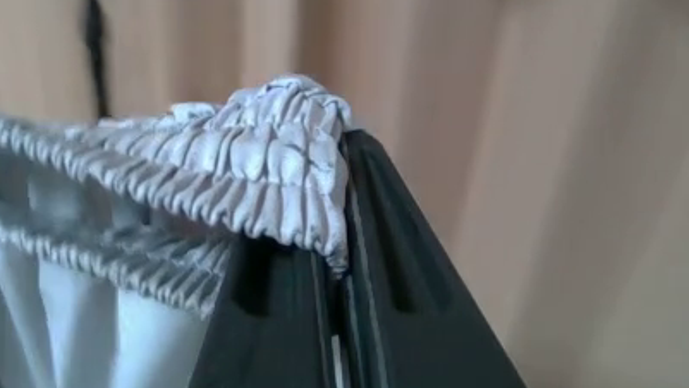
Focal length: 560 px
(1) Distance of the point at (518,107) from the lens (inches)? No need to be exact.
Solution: 23
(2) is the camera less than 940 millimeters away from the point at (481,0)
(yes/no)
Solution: yes
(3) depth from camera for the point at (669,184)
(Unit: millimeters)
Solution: 562
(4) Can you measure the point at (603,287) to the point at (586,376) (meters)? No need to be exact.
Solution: 0.13
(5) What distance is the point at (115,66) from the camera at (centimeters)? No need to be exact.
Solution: 81
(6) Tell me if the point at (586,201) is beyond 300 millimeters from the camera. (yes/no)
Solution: yes
